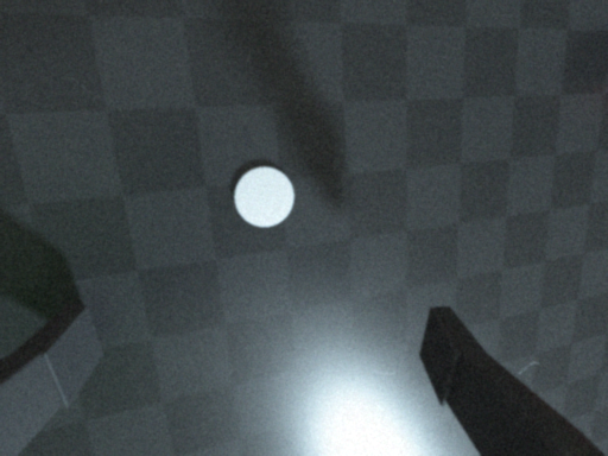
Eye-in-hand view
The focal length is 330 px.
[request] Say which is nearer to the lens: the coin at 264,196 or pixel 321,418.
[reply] the coin at 264,196
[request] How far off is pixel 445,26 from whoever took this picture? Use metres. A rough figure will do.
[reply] 0.12 metres
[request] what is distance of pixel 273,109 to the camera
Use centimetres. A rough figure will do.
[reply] 11 centimetres
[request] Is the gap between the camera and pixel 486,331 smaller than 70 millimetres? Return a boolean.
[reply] false
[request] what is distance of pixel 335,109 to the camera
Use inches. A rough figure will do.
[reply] 5 inches
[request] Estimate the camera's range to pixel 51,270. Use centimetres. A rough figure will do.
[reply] 10 centimetres
